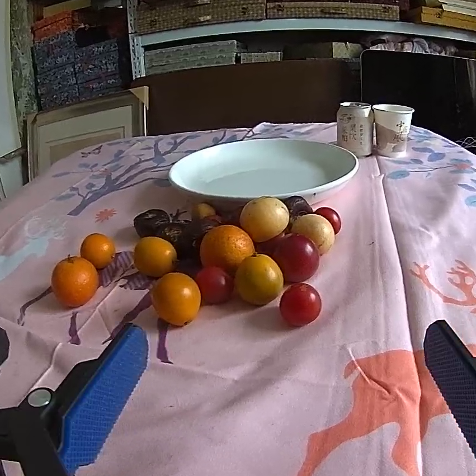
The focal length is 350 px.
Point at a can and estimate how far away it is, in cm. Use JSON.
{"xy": [355, 115], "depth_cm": 54.4}
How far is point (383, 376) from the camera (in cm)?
19.0
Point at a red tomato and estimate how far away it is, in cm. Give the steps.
Pixel: (215, 284)
Opposite edges: (209, 266), (221, 302)
Apparent size = √((221 - 209)² + (302 - 266)²) = 38 px
Real size ≈ 2.9 cm
Depth = focal length · real size / apparent size = 350 · 2.9 / 38 = 26.7 cm
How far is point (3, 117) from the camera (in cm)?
110.9
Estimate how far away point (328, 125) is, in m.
0.768
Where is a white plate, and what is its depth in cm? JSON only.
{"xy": [249, 168], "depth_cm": 52.9}
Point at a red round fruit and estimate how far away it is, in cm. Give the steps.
Pixel: (299, 305)
Opposite edges: (280, 314), (318, 295)
Apparent size = √((318 - 280)² + (314 - 295)²) = 42 px
Real size ≈ 3.0 cm
Depth = focal length · real size / apparent size = 350 · 3.0 / 42 = 25.0 cm
